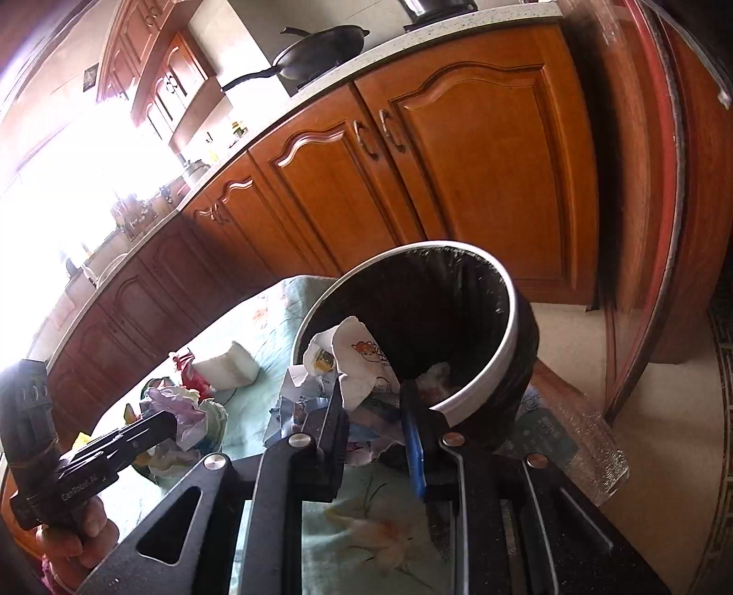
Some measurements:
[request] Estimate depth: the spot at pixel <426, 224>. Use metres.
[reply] About 0.697 m
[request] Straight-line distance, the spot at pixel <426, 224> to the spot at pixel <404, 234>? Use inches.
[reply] About 3.0 in
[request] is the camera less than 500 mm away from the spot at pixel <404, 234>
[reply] No
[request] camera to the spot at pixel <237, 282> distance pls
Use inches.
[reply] About 61.6 in
